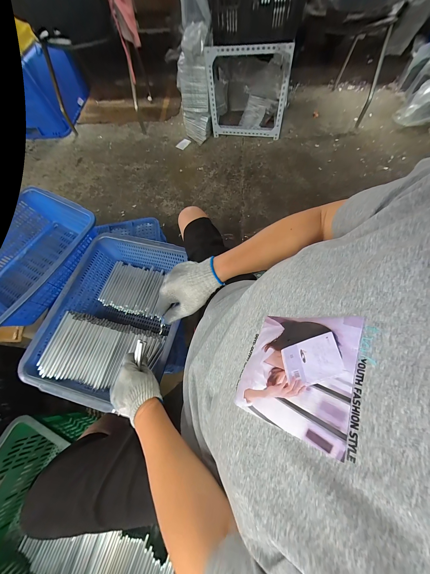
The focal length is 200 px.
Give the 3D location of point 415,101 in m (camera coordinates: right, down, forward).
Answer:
(1.347, -1.245, 1.352)

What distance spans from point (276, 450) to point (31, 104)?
2169mm

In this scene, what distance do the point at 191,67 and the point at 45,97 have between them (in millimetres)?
1054

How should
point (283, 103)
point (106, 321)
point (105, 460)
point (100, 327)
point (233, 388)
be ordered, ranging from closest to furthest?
point (233, 388) < point (105, 460) < point (100, 327) < point (106, 321) < point (283, 103)

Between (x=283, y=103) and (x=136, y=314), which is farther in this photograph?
(x=283, y=103)

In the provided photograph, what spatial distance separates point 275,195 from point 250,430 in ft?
4.06

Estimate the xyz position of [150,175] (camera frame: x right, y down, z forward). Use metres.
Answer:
(-0.414, -0.708, 1.285)

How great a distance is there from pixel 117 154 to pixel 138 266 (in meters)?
1.11

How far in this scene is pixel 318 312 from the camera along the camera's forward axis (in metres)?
0.18

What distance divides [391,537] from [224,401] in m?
0.14

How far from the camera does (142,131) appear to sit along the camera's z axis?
1.42 meters

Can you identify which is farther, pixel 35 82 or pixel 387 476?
pixel 35 82

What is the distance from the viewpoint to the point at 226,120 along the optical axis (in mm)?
1537

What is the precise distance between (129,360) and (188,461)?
0.21 meters

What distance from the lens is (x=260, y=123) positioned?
4.270 ft

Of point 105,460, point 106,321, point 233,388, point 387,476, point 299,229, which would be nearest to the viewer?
point 387,476

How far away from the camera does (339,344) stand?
149 millimetres

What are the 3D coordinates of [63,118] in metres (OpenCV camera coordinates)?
(-1.074, -1.195, 1.431)

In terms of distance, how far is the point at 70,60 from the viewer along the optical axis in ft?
4.87

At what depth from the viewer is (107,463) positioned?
33.8 centimetres

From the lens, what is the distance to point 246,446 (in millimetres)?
164

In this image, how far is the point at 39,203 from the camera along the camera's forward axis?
29.68 inches

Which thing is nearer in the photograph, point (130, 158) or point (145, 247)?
point (145, 247)
